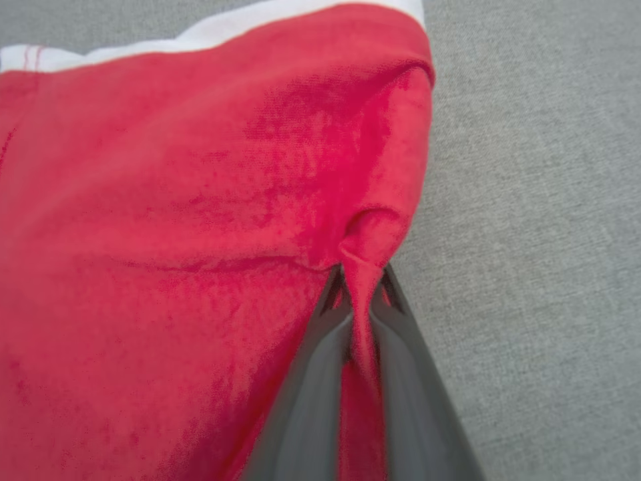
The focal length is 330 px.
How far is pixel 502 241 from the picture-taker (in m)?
0.123

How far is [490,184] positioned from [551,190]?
26 millimetres

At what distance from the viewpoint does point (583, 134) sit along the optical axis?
0.433 feet

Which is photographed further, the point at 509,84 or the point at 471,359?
the point at 509,84

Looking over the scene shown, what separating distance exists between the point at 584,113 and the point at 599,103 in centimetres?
1.1

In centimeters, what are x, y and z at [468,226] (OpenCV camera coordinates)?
(5.8, -0.6, 12.5)

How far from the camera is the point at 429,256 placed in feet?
0.407

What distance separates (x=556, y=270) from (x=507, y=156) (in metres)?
0.050

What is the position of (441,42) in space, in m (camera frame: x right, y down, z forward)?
(0.057, -0.094, 0.149)

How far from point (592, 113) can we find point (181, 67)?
181 millimetres

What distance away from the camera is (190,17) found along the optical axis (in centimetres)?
16.4

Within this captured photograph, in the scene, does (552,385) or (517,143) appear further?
(517,143)

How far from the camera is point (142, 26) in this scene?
0.165m

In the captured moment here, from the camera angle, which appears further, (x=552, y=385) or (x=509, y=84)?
(x=509, y=84)

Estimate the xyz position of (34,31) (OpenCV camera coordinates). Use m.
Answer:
(-0.148, -0.108, 0.171)

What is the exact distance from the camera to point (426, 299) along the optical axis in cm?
12.1

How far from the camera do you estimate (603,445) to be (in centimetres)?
10.7

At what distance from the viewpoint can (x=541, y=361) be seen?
0.373 feet

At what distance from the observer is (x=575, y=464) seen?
10.6cm

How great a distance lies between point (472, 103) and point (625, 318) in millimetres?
107

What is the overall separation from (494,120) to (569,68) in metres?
0.050
